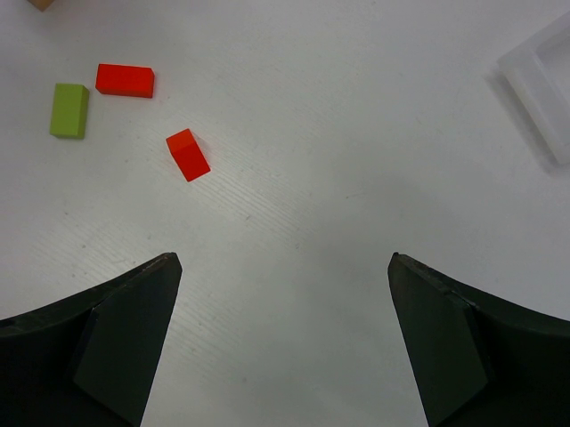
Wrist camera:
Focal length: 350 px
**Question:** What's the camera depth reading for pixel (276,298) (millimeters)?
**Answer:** 326mm.

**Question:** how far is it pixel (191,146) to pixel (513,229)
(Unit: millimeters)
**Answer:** 325mm.

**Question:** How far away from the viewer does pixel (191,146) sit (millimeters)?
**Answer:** 315mm.

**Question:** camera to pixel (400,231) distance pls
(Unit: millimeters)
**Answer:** 341mm.

